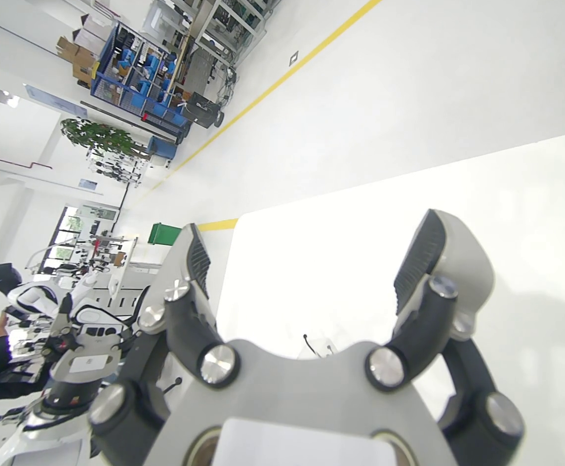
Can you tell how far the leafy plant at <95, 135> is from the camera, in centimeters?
448.6 centimeters

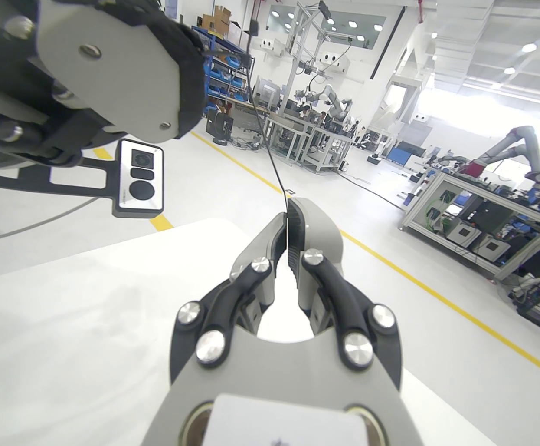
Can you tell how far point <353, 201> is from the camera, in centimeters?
308.2 centimeters

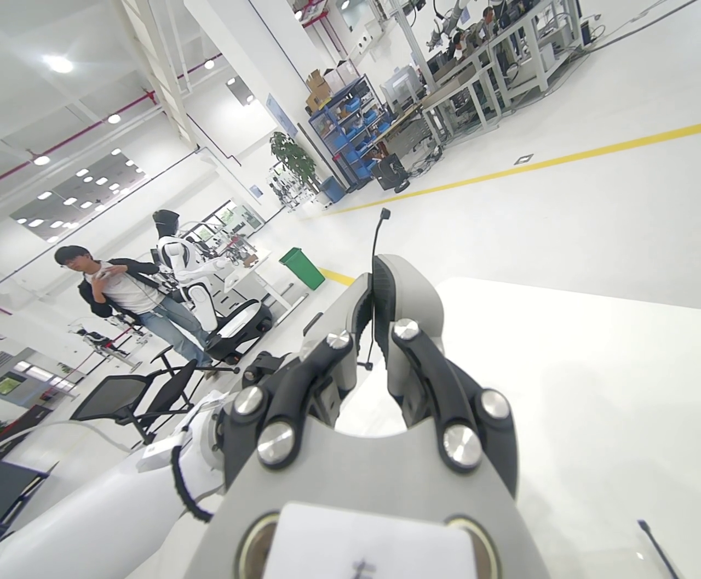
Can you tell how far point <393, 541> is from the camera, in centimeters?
4.5 centimeters

